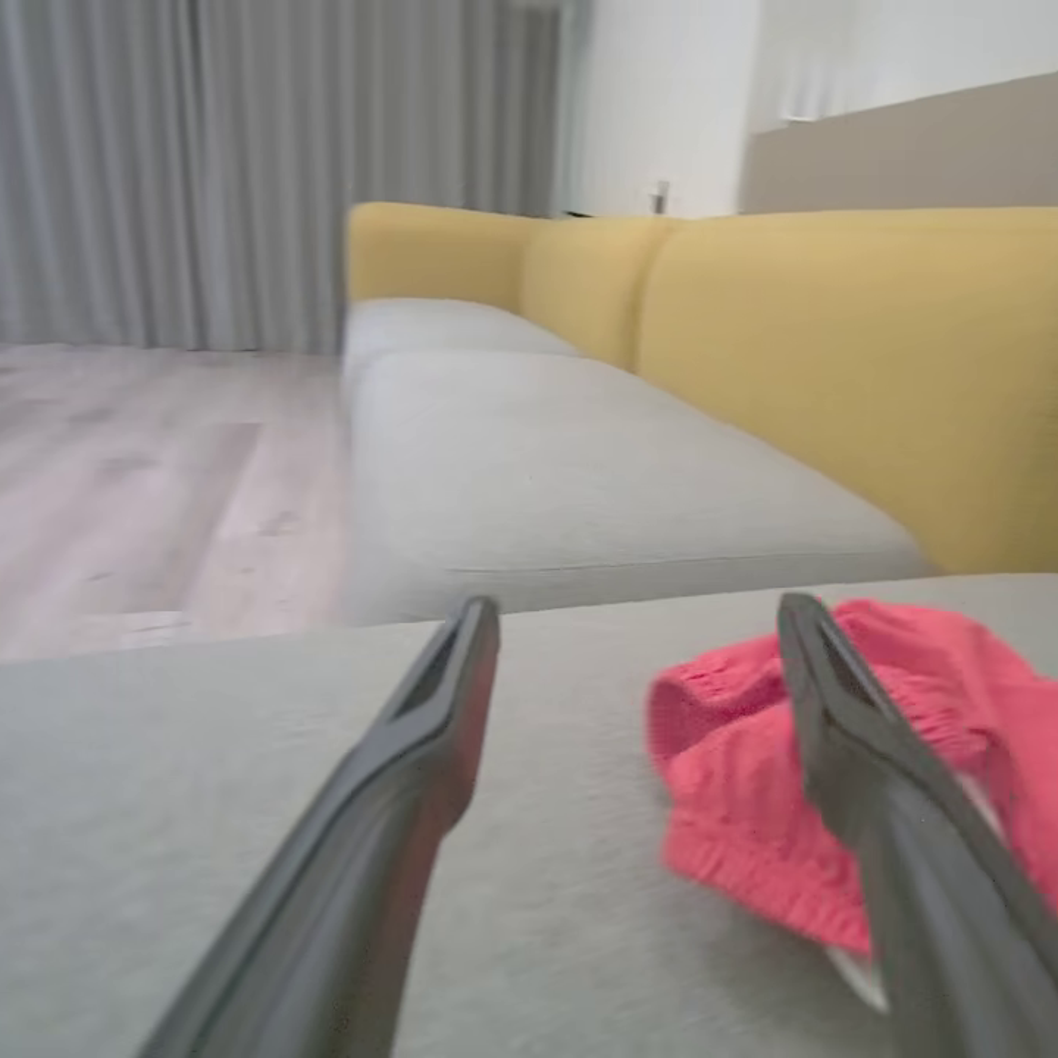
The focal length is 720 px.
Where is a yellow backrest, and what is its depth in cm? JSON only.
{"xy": [989, 357], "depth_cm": 74.4}
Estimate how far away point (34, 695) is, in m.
0.307
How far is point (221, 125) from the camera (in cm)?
290.5
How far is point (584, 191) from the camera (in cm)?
298.2
